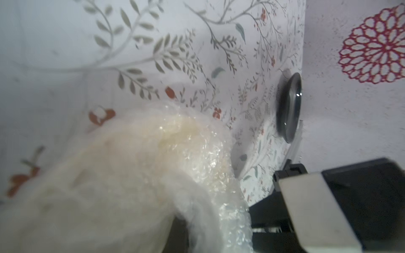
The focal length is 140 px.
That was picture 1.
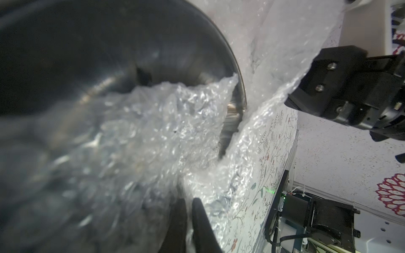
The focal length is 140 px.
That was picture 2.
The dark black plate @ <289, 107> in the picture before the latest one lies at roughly 0.321 metres from the camera.
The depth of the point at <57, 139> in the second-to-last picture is 0.072 metres.
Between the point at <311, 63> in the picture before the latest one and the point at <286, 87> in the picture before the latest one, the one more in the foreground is the point at <286, 87> in the picture before the latest one.
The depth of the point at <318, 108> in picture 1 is 0.495 metres.
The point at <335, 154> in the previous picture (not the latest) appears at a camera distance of 0.525 metres.
